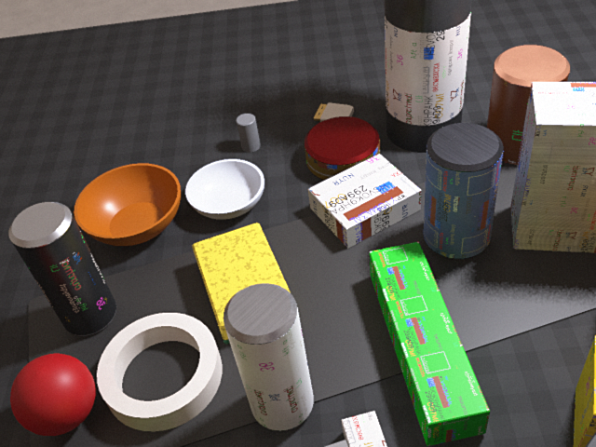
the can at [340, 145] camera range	74 cm
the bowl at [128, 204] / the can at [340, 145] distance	25 cm
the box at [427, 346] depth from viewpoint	55 cm
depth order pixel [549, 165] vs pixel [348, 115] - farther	pixel [348, 115]
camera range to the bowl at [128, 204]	76 cm
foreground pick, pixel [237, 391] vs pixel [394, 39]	pixel [237, 391]
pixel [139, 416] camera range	54 cm
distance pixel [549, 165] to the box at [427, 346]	19 cm
